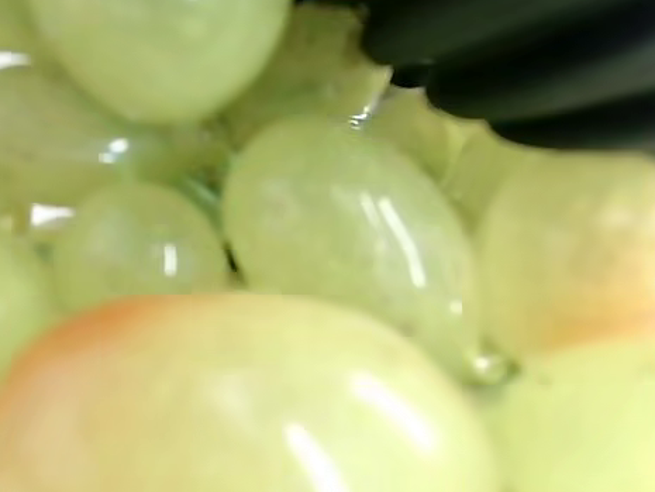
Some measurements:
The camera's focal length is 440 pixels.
Answer this for the image: pixel (240, 79) closer to the camera than pixel (216, 363)? Write 1 for yes and 0 for no.
0
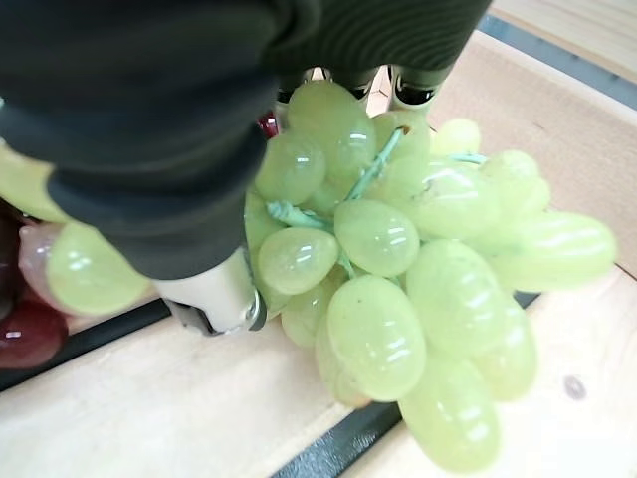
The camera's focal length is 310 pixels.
Answer this for the image: pixel (544, 225) closer to the camera than pixel (195, 301)? Write 1 for yes and 0 for no.
0
